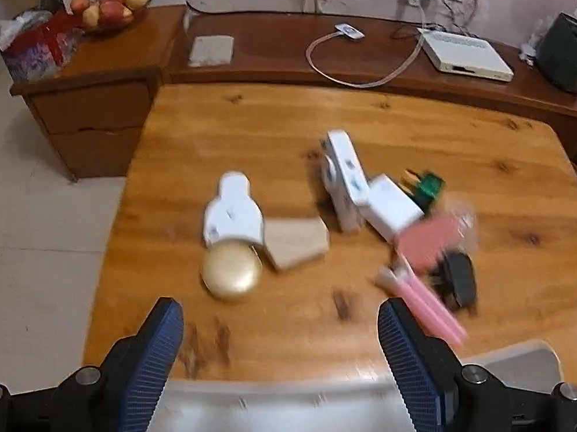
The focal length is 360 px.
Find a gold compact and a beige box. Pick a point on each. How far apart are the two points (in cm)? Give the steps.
Gold compact: pixel (231, 274), depth ≈ 31.0 cm
Beige box: pixel (297, 243), depth ≈ 32.1 cm
Gap in the image plane ≈ 6.4 cm
Depth gap = 32.1 - 31.0 = 1.1 cm
Total distance = √(gap in the image plane² + depth gap²) = √(6.4² + 1.1²) = 6.5 cm
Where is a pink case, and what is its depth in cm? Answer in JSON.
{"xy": [431, 239], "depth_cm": 31.7}
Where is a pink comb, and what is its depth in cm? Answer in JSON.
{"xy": [428, 309], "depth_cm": 29.1}
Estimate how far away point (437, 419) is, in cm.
6.5
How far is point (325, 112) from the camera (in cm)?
45.4
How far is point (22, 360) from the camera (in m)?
0.83
